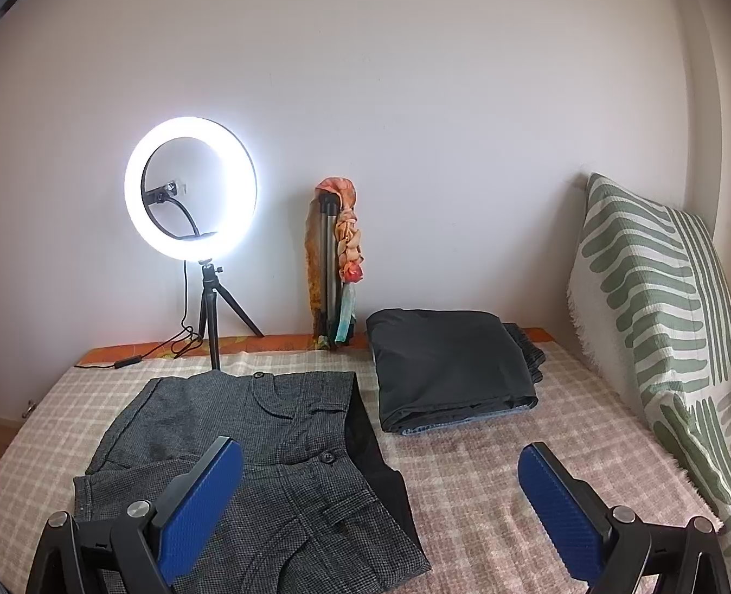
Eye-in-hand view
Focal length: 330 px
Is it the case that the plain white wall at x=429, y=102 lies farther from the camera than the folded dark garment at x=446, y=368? yes
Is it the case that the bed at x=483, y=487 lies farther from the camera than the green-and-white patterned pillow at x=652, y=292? no
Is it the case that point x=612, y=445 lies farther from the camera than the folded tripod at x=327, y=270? no
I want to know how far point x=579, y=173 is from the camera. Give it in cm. 63.7
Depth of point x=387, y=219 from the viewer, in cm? 64.8
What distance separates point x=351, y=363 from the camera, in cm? 60.0
